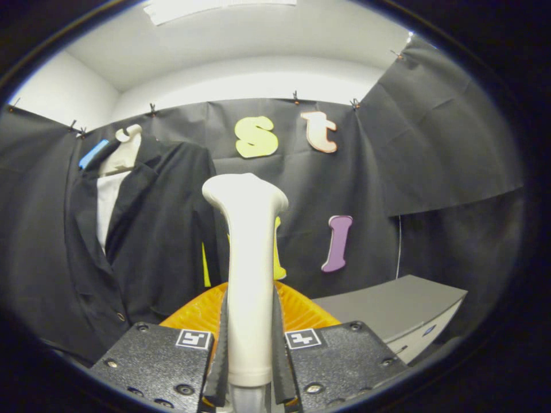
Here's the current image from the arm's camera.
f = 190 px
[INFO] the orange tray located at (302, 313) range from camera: 95mm
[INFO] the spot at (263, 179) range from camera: 757mm
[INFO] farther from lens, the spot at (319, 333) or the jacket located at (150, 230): the jacket located at (150, 230)
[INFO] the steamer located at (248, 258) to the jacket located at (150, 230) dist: 231mm
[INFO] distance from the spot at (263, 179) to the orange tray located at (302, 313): 695mm
